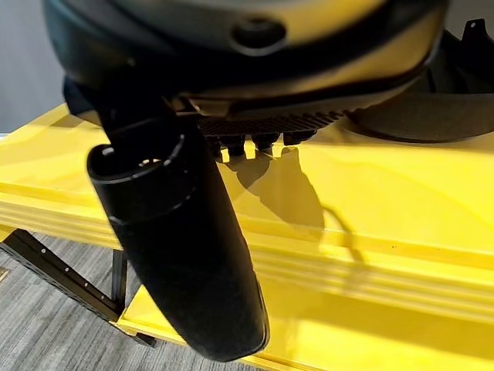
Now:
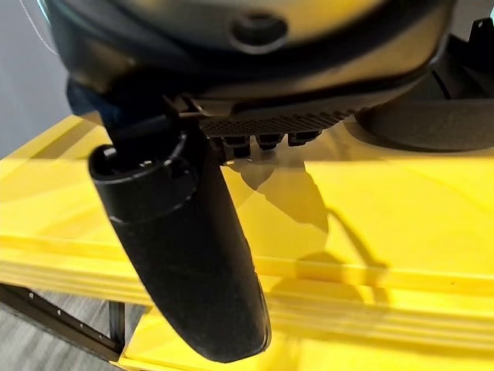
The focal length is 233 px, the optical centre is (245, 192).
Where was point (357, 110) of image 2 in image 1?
on the gripper
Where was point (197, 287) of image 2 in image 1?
on the gripper
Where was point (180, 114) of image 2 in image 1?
on the gripper
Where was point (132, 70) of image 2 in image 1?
on the gripper
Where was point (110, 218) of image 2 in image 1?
on the gripper
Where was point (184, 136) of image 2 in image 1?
on the gripper
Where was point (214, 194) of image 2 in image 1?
on the gripper
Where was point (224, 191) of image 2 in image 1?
on the gripper
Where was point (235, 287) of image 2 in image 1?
on the gripper
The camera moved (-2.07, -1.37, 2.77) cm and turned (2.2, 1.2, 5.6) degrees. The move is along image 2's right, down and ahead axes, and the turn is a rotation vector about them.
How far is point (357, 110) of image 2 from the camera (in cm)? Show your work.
In image 1: it moves with the camera, so can't triangulate
Depth by eye ~ 6.5 cm
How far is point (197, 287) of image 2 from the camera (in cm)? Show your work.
In image 1: it moves with the camera, so can't triangulate
Depth by eye ~ 6.9 cm
